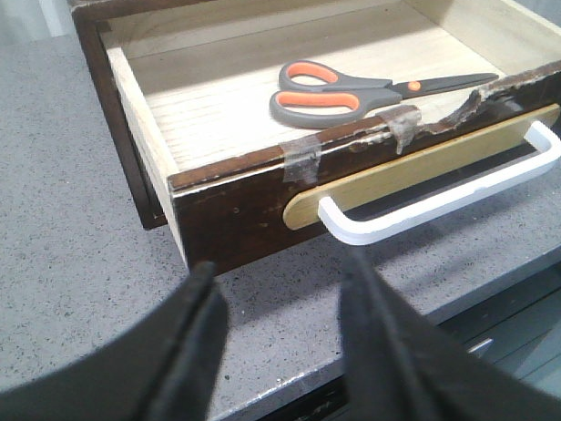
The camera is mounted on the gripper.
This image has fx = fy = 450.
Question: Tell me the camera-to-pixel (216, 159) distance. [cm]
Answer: 30.9 centimetres

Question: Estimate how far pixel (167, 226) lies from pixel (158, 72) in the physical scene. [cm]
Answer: 13.9 centimetres

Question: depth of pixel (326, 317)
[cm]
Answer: 35.9 centimetres

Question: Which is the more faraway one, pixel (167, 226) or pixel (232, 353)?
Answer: Pixel (167, 226)

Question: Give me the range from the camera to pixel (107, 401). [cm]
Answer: 6.4 centimetres

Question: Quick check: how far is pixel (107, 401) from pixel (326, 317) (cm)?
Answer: 30.6 centimetres

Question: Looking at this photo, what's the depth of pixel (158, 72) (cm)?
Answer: 37.4 centimetres

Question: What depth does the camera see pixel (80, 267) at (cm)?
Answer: 39.2 centimetres

